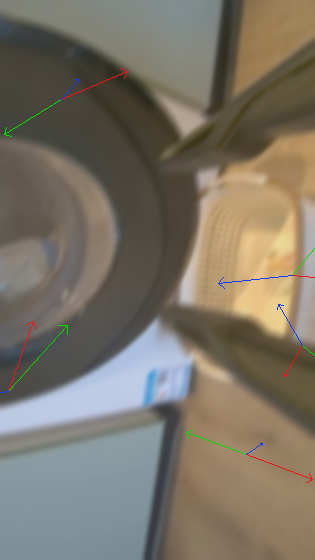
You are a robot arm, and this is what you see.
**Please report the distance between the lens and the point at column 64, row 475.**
63.2 centimeters

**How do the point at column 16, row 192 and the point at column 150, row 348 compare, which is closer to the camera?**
the point at column 16, row 192

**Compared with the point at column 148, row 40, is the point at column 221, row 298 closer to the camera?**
no

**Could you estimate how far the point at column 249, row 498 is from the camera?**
71.2 centimeters

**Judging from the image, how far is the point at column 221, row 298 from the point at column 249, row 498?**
37.8 centimeters

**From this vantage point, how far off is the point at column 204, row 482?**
80.0 centimeters

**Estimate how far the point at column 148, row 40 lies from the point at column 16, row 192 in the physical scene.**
37.0 centimeters

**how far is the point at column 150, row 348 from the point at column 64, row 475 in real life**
27.2 centimeters

